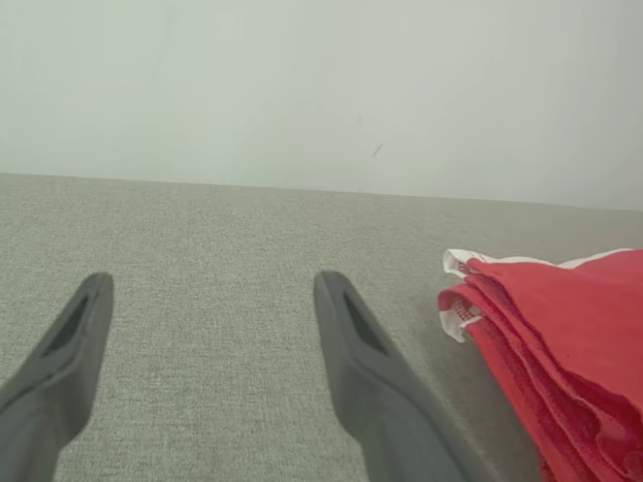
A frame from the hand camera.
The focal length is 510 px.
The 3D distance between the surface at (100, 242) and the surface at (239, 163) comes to 341 mm.
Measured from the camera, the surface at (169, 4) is 545 mm away.
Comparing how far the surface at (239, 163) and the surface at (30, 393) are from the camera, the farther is the surface at (239, 163).
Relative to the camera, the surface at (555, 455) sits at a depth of 218 mm.
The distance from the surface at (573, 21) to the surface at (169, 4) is 487 mm.
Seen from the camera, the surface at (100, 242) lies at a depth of 323 mm.
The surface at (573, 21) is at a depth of 683 mm.
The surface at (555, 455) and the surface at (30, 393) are 215 mm apart.
